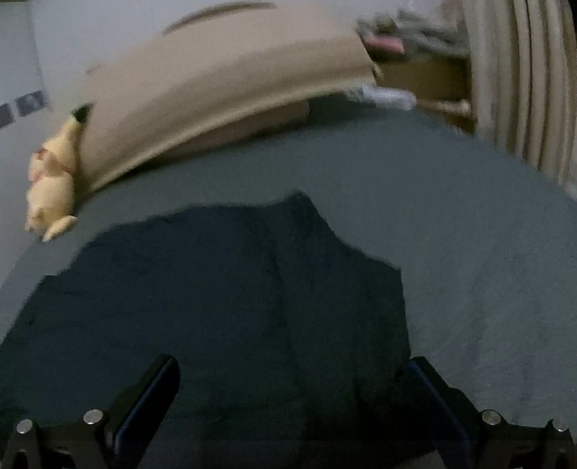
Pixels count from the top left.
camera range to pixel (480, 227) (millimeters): 312
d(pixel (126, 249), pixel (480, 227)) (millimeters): 444
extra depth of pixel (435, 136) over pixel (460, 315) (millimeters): 428
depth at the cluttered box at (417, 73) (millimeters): 1167
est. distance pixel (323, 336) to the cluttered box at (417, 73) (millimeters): 1503
